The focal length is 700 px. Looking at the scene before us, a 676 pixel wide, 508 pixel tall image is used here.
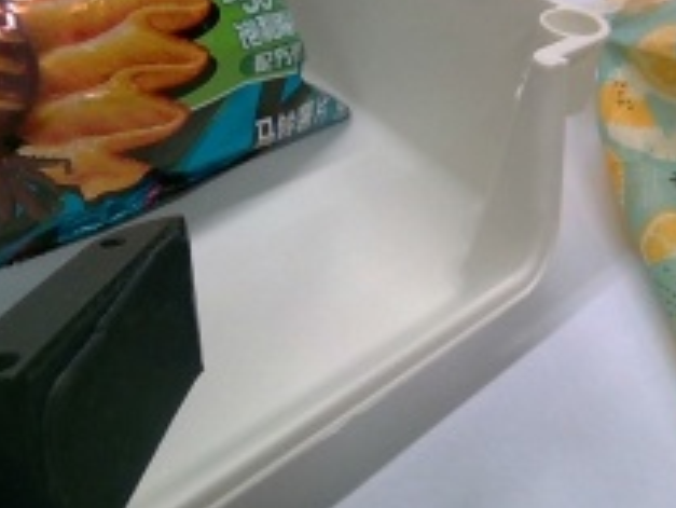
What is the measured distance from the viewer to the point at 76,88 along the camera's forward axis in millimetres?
197

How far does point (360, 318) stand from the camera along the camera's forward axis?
21.8 cm

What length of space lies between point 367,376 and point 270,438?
30 millimetres

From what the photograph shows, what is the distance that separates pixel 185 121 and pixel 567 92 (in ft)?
0.38

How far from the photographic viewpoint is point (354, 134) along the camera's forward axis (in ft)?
0.93

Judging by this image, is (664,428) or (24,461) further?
(664,428)

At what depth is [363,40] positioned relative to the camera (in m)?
0.27

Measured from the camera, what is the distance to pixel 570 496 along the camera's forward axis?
178 millimetres

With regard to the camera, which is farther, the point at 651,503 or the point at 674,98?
the point at 674,98

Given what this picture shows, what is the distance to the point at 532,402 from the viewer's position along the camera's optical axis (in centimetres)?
19.7

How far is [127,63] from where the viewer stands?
0.666ft

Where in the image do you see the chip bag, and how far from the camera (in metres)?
[40,59], 0.191 metres

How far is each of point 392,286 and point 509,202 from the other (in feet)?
0.16

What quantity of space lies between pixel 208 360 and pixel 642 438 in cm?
12.3

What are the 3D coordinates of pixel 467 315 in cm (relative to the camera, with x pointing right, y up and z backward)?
(3.5, -1.7, -19.0)

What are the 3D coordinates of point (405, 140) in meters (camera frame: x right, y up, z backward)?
(0.027, 0.045, -0.274)

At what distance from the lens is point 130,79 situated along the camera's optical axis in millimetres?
204
